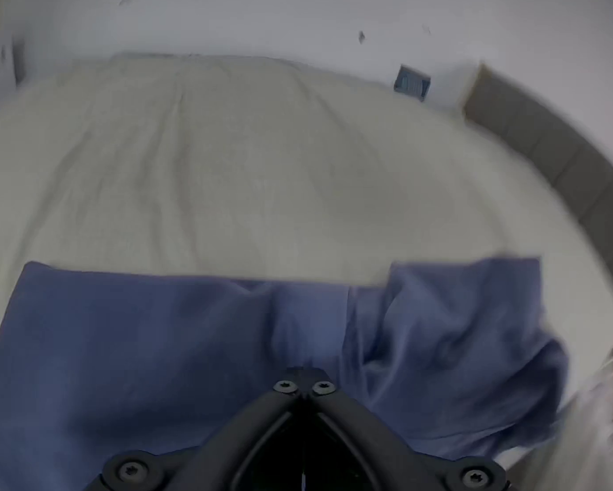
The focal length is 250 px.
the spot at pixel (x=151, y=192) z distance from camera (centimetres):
18.8
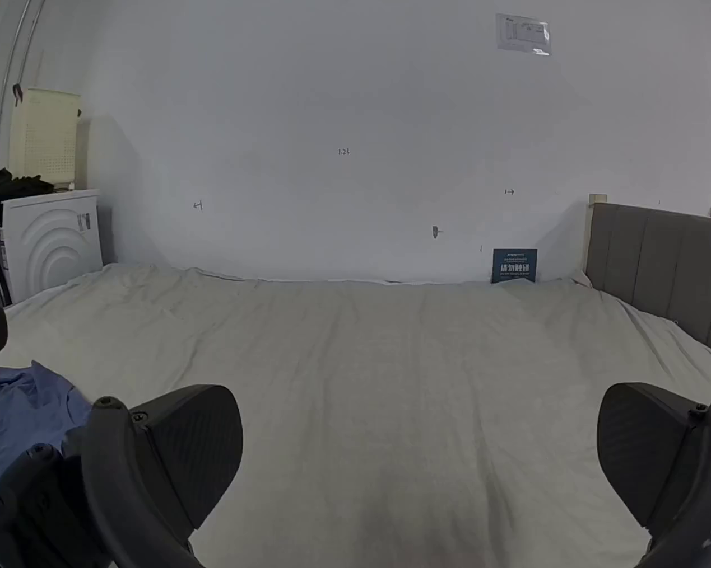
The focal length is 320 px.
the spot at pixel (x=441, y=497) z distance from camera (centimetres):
31.6
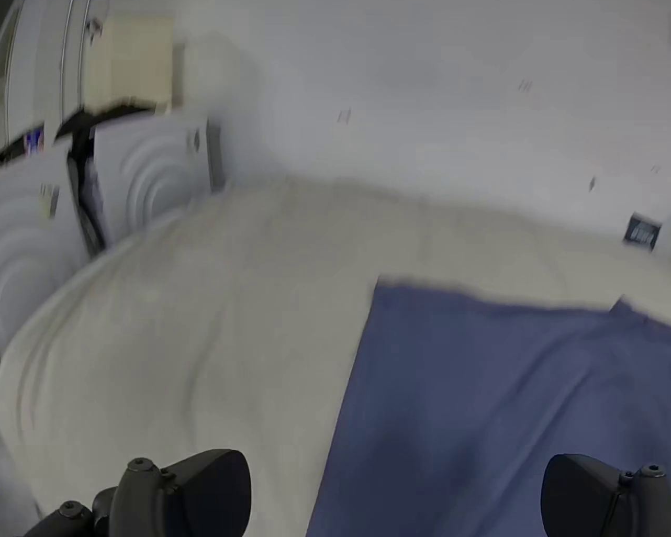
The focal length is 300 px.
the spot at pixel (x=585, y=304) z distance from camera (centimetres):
43.3
